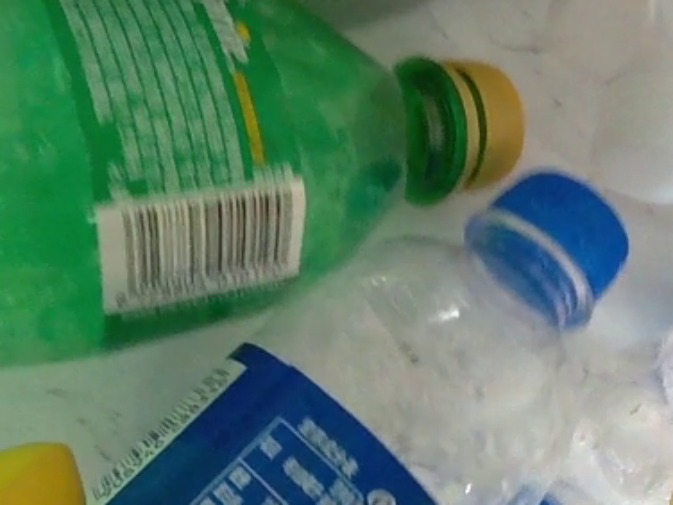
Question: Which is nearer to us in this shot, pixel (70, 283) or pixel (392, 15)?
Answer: pixel (70, 283)

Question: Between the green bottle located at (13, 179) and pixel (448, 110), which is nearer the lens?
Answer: green bottle located at (13, 179)

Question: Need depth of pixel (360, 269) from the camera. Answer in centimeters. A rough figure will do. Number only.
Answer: 12

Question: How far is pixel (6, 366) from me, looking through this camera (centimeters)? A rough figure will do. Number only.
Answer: 10

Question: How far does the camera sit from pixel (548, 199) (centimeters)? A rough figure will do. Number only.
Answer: 14

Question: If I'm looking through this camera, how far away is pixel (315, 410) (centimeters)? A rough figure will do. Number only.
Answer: 10

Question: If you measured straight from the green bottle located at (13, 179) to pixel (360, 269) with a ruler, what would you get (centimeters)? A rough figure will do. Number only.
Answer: 6

